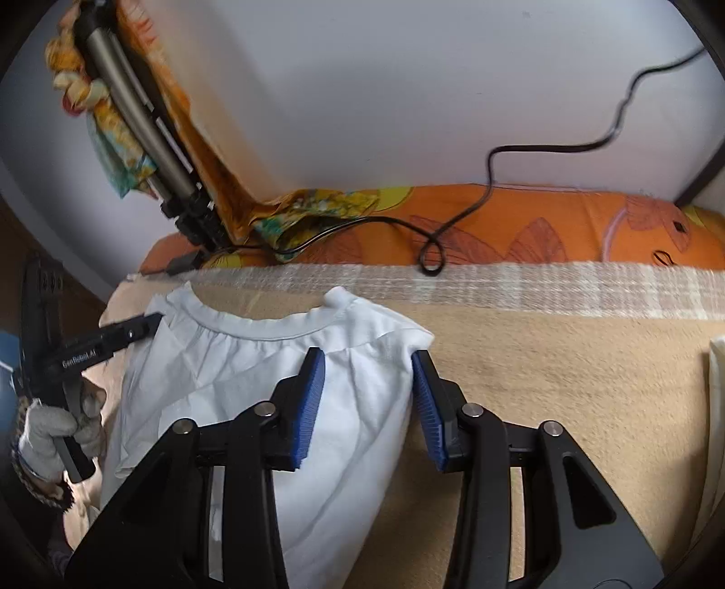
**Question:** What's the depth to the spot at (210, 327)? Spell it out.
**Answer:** eighteen centimetres

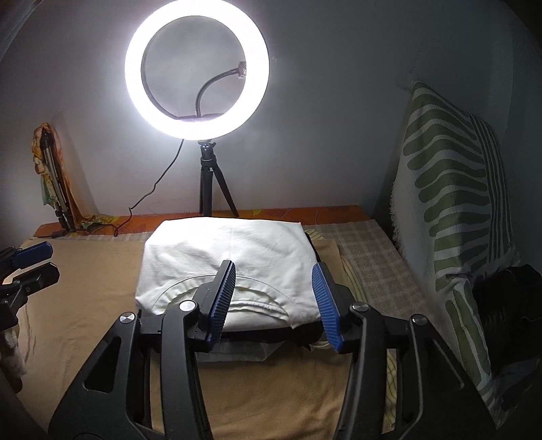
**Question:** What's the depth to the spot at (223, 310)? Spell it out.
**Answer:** nine centimetres

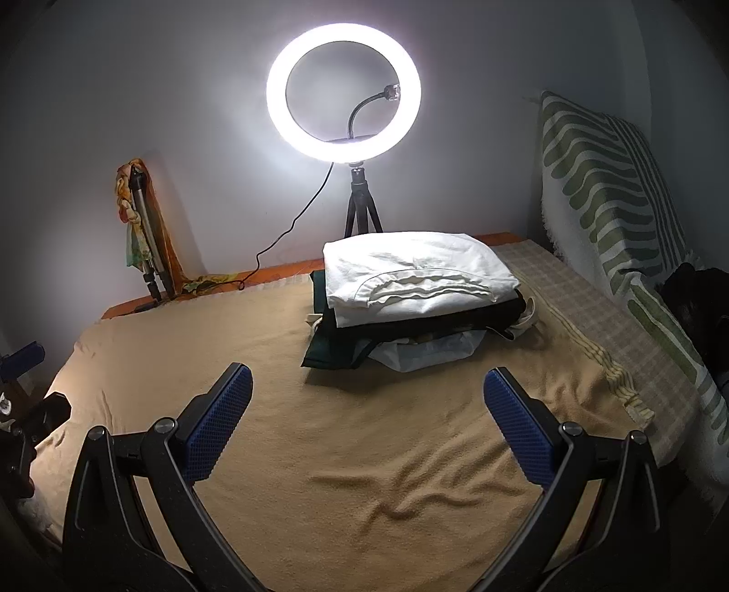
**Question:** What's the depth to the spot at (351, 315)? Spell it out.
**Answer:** thirty-one centimetres

